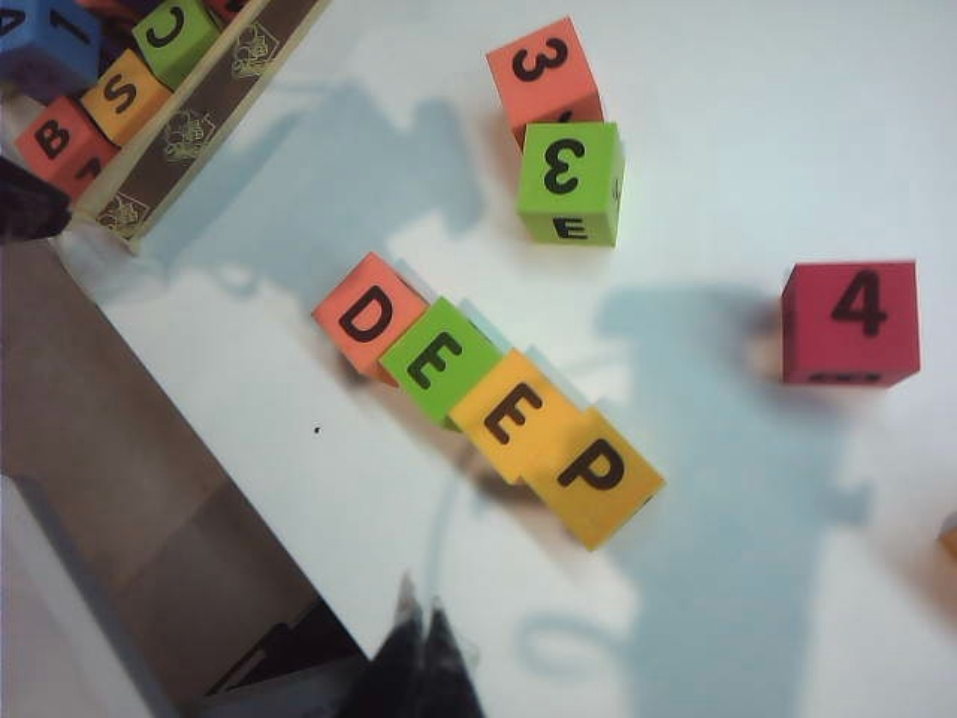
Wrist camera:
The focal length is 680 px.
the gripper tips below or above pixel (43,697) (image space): above
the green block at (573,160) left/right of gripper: right
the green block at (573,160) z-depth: 14.3 inches
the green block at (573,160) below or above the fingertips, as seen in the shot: above
